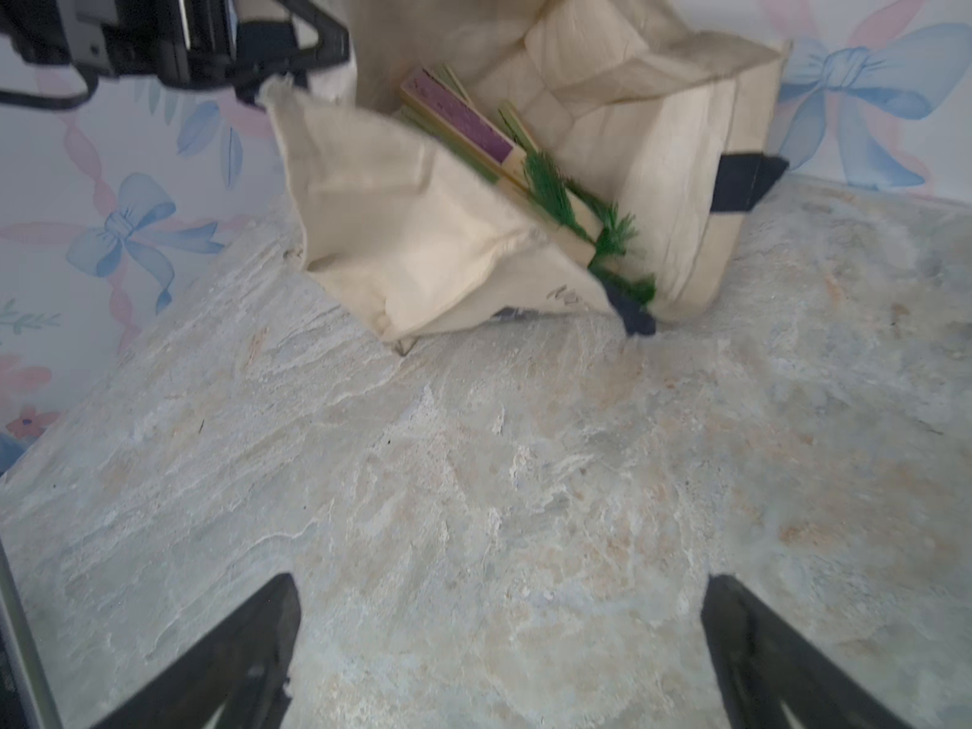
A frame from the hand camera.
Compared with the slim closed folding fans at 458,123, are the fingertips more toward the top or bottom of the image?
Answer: bottom
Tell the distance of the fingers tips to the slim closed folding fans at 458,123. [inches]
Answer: 11.6
